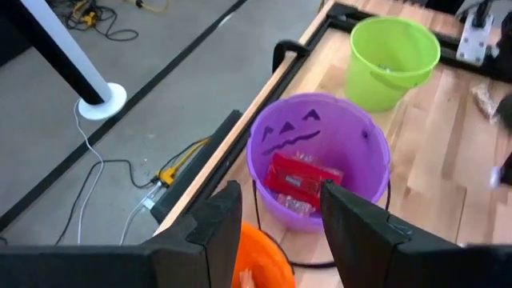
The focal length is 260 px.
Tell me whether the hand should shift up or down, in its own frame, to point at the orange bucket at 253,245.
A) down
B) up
A
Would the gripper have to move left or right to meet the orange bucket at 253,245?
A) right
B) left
B
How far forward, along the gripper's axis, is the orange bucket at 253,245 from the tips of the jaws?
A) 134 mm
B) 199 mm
A
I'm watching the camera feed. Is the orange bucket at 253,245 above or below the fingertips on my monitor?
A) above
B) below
B
